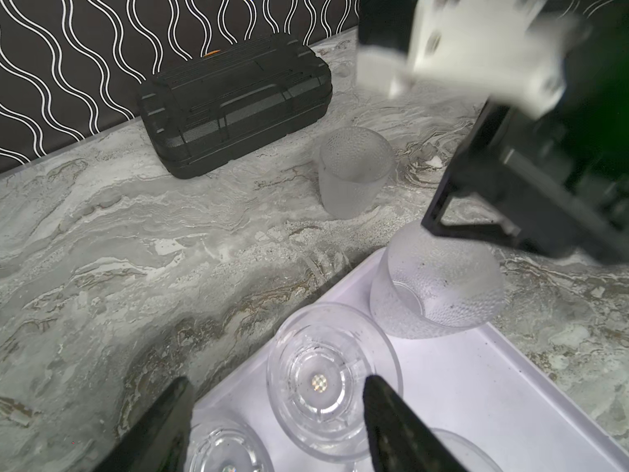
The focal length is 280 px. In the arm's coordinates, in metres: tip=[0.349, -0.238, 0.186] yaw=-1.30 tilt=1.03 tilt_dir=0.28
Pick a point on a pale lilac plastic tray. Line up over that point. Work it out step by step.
Pale lilac plastic tray: pixel (476, 391)
Going straight down, the gripper lands at: (284, 409)
Offset right in the image ≈ 0.167 m
Offset up in the image ≈ 0.012 m
Image right, in the arm's axes = (cos(yaw), sin(yaw)) = (cos(-1.30), sin(-1.30)) = (0.267, -0.964)
Image up, in the arm's axes = (-sin(yaw), cos(yaw)) = (0.964, 0.267)
Move = offset right · image right + offset up · image up = 0.167 · (0.267, -0.964) + 0.012 · (0.964, 0.267) = (0.056, -0.158) m
New position = tip + move = (0.349, -0.238) + (0.056, -0.158) = (0.405, -0.396) m
Length of the move = √(0.056² + (-0.158)²) = 0.168 m
Already lined up (within 0.02 m)? 0.168 ≥ 0.02, so no
